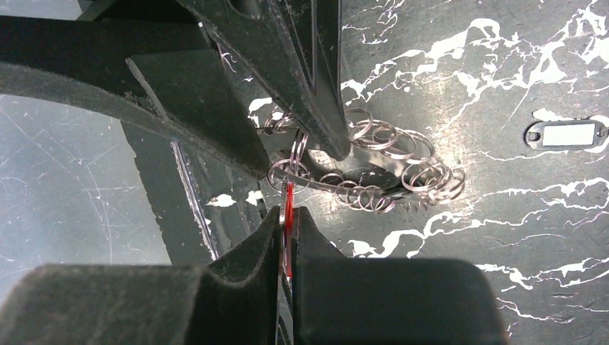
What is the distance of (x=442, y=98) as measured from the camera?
24.0cm

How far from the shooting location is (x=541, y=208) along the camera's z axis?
0.240 m

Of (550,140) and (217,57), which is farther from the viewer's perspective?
(550,140)

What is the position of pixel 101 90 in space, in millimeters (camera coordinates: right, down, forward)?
(-62, -26, 93)

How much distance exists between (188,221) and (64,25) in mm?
252

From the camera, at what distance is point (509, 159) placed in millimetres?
238

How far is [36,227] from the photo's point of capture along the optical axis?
0.380 metres

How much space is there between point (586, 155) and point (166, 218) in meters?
0.370

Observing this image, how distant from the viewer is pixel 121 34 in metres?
0.104

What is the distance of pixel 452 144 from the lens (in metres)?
0.245

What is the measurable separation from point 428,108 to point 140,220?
30.7 centimetres

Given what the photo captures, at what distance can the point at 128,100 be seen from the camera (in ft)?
0.328

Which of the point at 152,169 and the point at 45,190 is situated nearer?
the point at 152,169

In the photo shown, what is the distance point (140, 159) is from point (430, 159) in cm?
27.9

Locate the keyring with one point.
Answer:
(364, 199)

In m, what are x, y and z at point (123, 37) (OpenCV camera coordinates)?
(-0.061, -0.047, 0.105)

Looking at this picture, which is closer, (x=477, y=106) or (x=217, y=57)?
(x=217, y=57)

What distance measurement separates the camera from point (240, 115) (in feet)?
0.484
